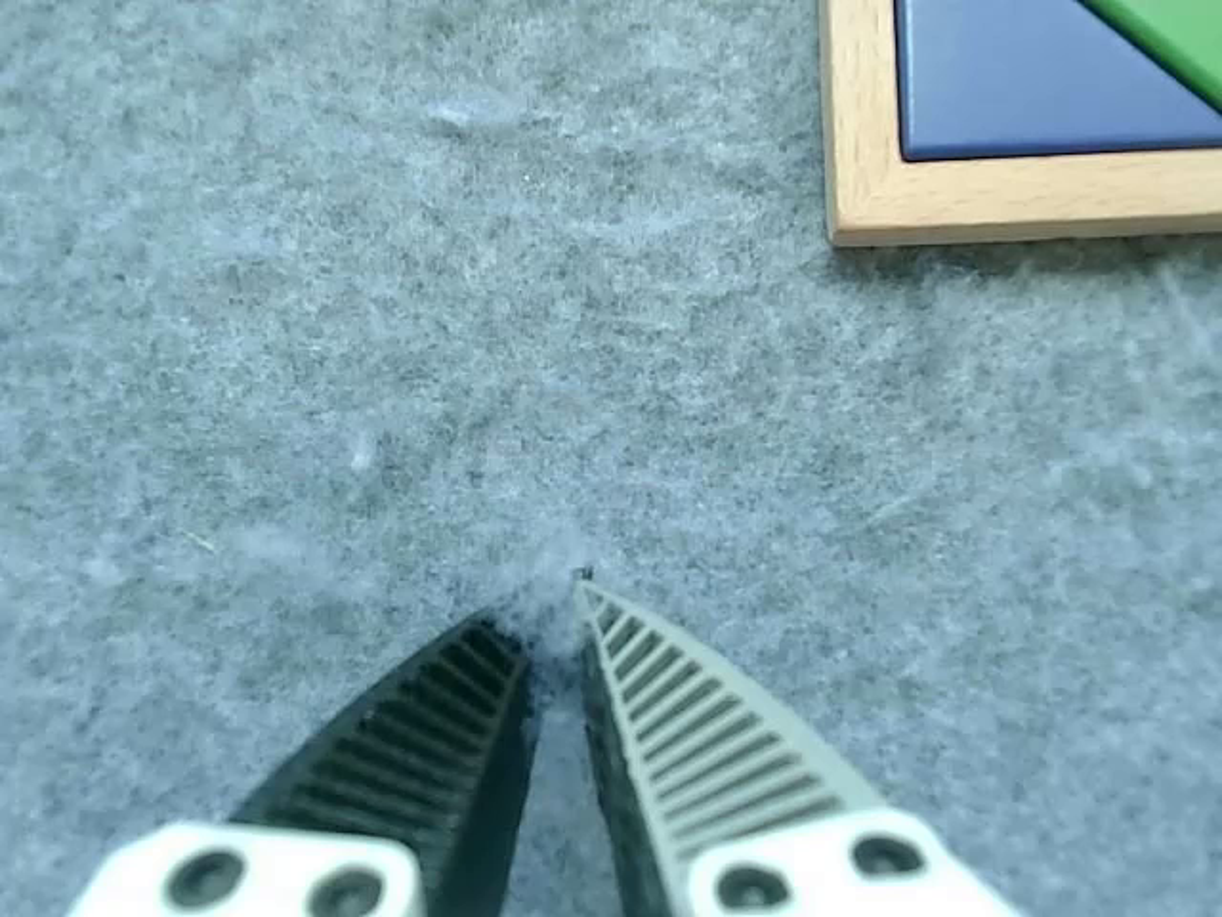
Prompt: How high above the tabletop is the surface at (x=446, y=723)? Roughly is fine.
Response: Its height is 4 centimeters.

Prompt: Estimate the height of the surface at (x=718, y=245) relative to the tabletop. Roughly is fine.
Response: Its height is 0 centimeters.

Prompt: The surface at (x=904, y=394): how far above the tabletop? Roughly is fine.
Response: It's 0 centimeters up.

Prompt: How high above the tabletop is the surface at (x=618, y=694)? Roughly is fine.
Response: Its height is 3 centimeters.

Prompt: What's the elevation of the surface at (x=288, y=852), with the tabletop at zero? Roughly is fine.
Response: It's 6 centimeters up.

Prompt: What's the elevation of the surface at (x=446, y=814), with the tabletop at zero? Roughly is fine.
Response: Its height is 5 centimeters.

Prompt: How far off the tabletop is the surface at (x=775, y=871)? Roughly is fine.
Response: It's 6 centimeters up.

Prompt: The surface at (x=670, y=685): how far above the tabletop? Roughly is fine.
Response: Its height is 3 centimeters.

